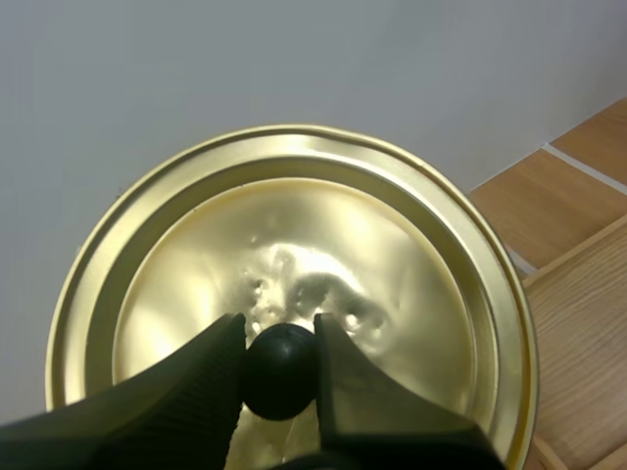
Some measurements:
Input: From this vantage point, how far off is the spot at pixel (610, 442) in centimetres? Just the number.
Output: 31.0
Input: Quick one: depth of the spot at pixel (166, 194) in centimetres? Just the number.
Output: 14.4
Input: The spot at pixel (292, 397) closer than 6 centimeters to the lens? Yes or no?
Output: No
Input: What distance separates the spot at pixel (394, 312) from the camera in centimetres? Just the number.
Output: 14.2
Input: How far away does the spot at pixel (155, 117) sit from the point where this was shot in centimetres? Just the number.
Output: 28.1
